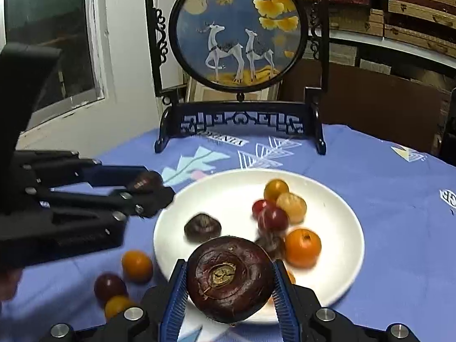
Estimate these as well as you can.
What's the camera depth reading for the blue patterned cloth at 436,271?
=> 0.245 m
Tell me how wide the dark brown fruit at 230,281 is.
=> 0.038 m
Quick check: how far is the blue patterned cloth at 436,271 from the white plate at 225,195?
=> 0.328 m
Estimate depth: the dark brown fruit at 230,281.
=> 0.104 m
